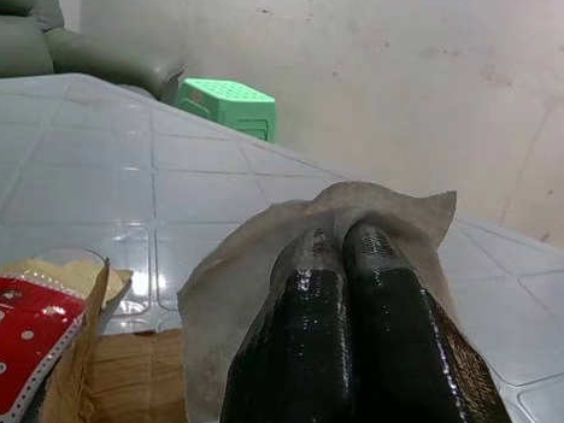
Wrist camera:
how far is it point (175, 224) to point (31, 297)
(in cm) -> 15.3 centimetres.
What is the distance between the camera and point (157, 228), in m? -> 0.390 metres.
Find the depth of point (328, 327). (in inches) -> 2.5 inches.
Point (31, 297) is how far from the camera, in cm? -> 25.8 centimetres.
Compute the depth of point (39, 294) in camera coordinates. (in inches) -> 10.3 inches.
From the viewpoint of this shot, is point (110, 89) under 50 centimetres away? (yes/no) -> No.
